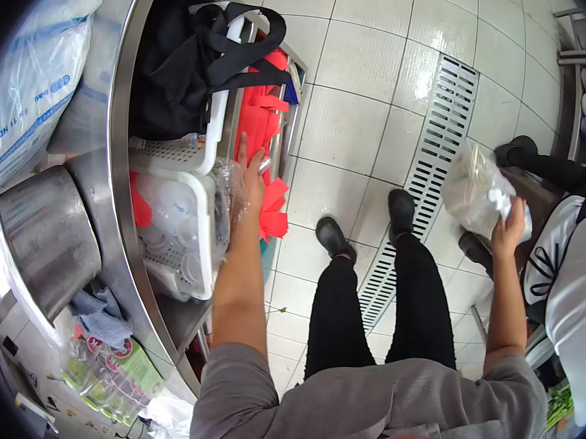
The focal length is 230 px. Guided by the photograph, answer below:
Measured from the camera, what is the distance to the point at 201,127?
25.6 cm

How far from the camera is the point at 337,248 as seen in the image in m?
0.959

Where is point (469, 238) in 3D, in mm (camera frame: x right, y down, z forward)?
(723, 80, 716)

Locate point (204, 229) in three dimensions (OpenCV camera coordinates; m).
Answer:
(-0.119, 0.013, 0.288)

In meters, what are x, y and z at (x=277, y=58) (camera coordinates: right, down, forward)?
(-0.039, -0.345, 0.392)

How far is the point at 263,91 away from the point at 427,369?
603mm

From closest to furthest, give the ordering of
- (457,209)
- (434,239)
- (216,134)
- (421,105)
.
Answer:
(216,134) < (457,209) < (421,105) < (434,239)

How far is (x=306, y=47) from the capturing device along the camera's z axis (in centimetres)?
67.6

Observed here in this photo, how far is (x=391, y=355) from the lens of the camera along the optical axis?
464 millimetres

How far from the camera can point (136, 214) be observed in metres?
0.308

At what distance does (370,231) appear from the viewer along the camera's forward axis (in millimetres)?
953

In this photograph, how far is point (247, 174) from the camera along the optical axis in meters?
0.475

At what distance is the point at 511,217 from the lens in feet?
0.881

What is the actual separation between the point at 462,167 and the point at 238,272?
518 millimetres

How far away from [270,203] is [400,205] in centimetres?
56.6

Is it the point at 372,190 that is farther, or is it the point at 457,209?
the point at 372,190

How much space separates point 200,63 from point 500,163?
101.7cm

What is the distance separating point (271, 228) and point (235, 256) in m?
0.217

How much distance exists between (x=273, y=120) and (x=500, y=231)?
0.556 m

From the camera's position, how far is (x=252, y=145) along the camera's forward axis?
49.4 centimetres

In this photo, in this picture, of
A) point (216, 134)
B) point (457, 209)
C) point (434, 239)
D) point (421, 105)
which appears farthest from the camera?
point (434, 239)

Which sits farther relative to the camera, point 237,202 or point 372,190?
point 372,190
